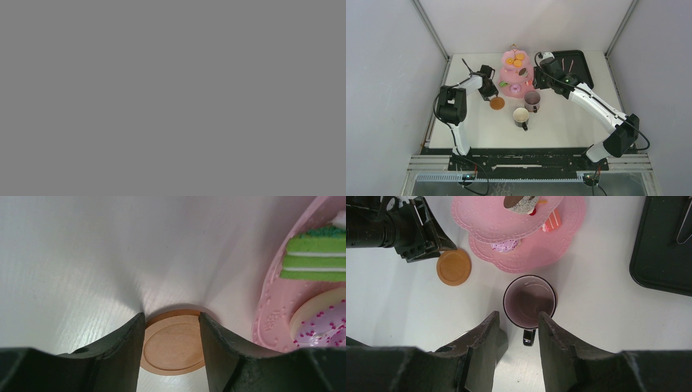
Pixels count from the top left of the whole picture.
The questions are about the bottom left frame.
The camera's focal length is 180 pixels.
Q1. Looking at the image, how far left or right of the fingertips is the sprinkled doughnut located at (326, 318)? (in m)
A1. 0.127 to the right

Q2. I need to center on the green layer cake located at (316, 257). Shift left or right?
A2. right

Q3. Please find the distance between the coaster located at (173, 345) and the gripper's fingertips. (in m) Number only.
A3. 0.038

